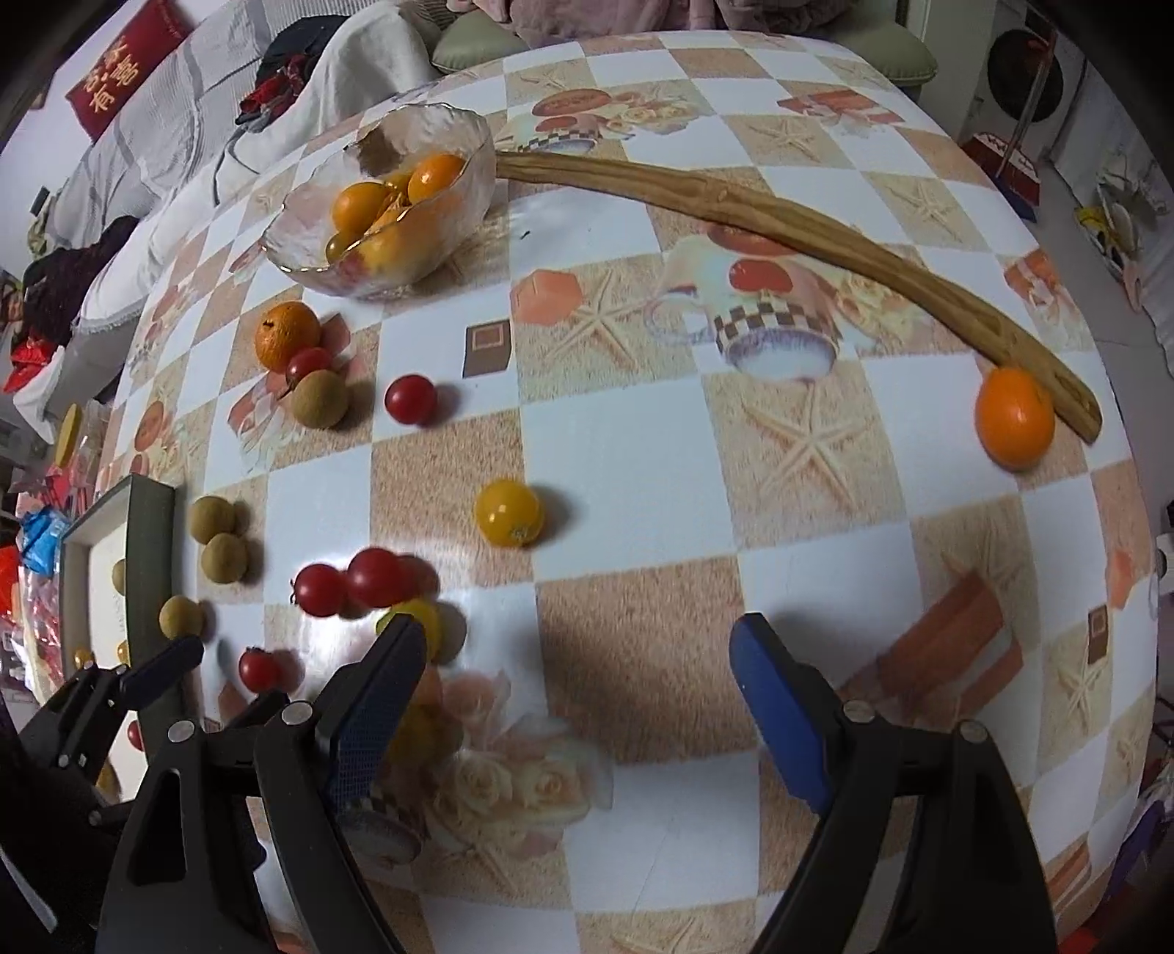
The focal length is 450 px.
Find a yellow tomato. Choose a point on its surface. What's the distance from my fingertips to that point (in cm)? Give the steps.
Where the fingertips would meet: at (579, 625), depth: about 12.9 cm
Yellow tomato: at (509, 510), depth: about 13.4 cm
Ahead = object depth - fingertip depth = 13.4 - 12.9 = 0.5 cm
Right of the fingertips: about -2.1 cm
Down from the fingertips: about -3.4 cm
Straight-line distance = sqrt(ahead^2 + right^2 + down^2) = sqrt(0.5^2 + (-2.1)^2 + (-3.4)^2) = 4.0 cm
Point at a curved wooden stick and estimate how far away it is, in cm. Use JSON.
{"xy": [799, 233], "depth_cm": 14.8}
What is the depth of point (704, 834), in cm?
11.4
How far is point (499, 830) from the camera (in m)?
0.13
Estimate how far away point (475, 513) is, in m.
0.15
